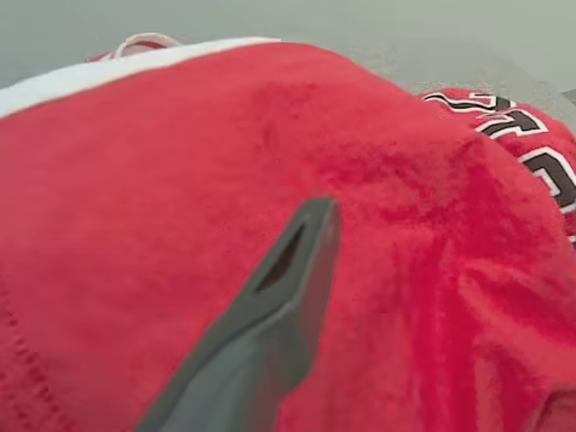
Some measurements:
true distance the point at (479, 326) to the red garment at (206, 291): 70 mm
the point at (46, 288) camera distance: 139 mm
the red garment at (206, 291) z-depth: 143 mm
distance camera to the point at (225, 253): 149 mm
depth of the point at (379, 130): 169 mm
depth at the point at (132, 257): 144 mm
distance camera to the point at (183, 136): 167 mm
